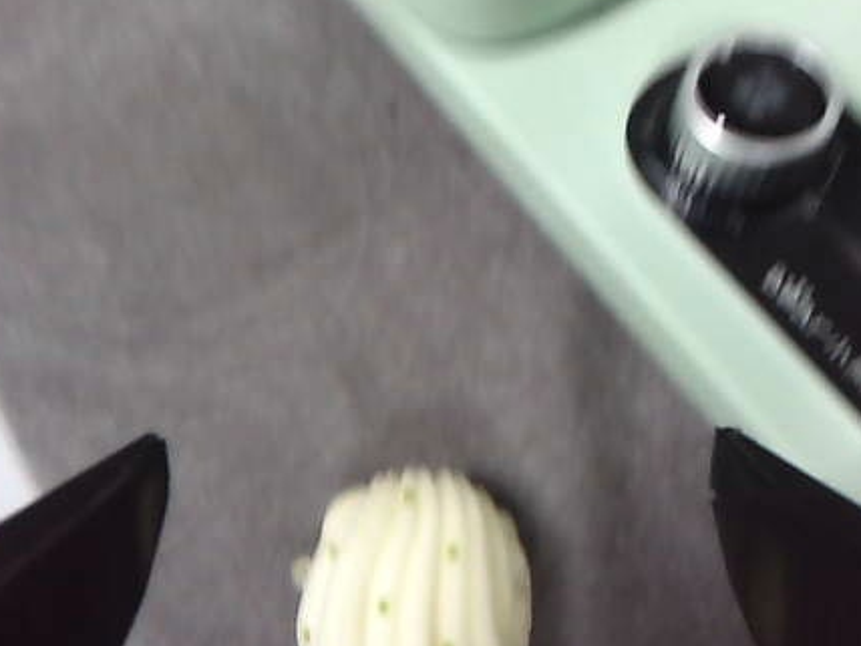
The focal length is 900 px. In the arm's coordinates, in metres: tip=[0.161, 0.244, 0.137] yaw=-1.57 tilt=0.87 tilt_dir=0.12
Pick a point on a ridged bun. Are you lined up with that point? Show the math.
Ridged bun: pixel (413, 590)
Where the gripper would land if lowered straight down: (494, 566)
Error right in the picture ~ -0.017 m
Error up in the picture ~ -0.005 m
Picture right, in the arm's axes = (cos(yaw), sin(yaw)) = (cos(-1.57), sin(-1.57)) = (0.001, -1.000)
Picture up, in the arm's axes = (-sin(yaw), cos(yaw)) = (1.000, 0.001)
Move = error right * picture right + error up * picture up = -0.017 * (0.001, -1.000) + (-0.005) * (1.000, 0.001) = (-0.005, 0.017) m
New position = tip + move = (0.161, 0.244) + (-0.005, 0.017) = (0.156, 0.261) m
Length of the move = sqrt((-0.005)**2 + 0.017**2) = 0.018 m
Lined up (within 0.02 m)? 0.018 < 0.02, so yes
